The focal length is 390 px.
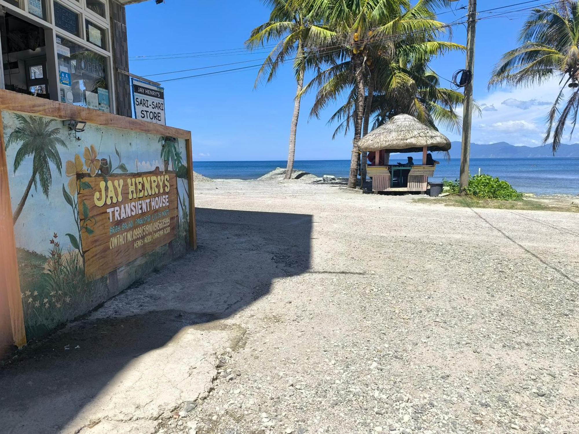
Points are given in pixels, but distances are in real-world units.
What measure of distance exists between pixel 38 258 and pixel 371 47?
56.0 feet

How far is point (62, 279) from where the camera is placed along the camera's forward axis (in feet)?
11.5

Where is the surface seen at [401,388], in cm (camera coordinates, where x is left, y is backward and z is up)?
(-79, -277, -121)

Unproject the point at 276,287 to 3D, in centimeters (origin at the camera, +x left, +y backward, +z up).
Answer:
(17, -494, -88)

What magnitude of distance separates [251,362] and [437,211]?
9.77 meters

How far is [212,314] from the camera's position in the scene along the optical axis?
13.3 ft

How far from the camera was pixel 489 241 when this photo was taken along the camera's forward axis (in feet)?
24.3

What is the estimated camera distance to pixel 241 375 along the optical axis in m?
2.95

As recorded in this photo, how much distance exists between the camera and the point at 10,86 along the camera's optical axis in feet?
18.1

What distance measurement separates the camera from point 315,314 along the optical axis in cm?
409

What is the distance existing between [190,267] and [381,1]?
49.0ft

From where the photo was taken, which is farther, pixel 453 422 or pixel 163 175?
pixel 163 175

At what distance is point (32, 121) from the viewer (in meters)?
3.15

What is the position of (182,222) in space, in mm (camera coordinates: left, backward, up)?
(1677, -6172, -89)

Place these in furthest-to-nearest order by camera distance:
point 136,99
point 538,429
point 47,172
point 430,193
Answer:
point 430,193
point 136,99
point 47,172
point 538,429

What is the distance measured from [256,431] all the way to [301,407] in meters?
0.35

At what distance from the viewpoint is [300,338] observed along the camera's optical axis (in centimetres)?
355

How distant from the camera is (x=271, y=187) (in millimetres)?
20984

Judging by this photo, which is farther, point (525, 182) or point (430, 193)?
point (525, 182)

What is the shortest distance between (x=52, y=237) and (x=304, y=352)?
2370 millimetres

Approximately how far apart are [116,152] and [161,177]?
1.09 metres

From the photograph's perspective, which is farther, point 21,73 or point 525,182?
point 525,182

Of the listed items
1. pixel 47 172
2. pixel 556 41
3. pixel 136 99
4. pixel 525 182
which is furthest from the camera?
pixel 525 182
